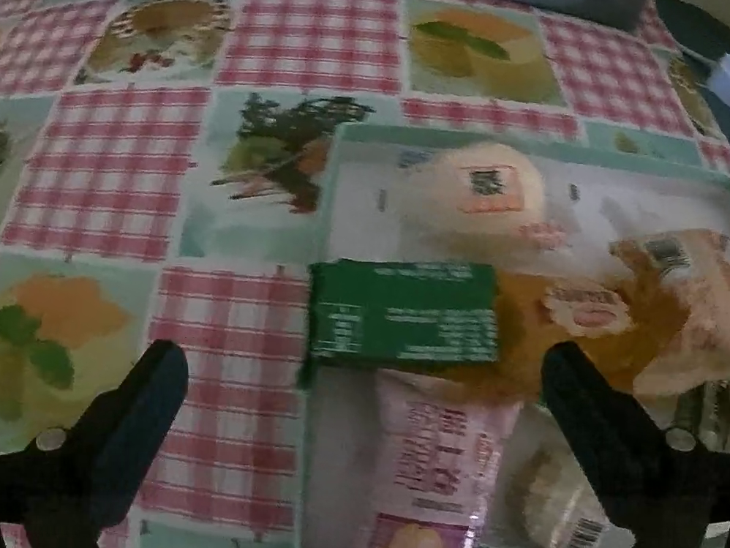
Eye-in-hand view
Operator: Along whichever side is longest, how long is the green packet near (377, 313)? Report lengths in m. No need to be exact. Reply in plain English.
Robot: From one end to the other, the green packet near (377, 313) is roughly 0.07 meters.
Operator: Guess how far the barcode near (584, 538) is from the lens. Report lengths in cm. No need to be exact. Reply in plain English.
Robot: From the lens, the barcode near (584, 538) is about 14 centimeters away.
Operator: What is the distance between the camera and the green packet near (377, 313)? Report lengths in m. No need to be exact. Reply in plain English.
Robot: The green packet near (377, 313) sits 0.16 meters from the camera.
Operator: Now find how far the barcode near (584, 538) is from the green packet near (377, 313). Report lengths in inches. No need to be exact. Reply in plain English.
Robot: The vector from the green packet near (377, 313) to the barcode near (584, 538) has a length of 6 inches.
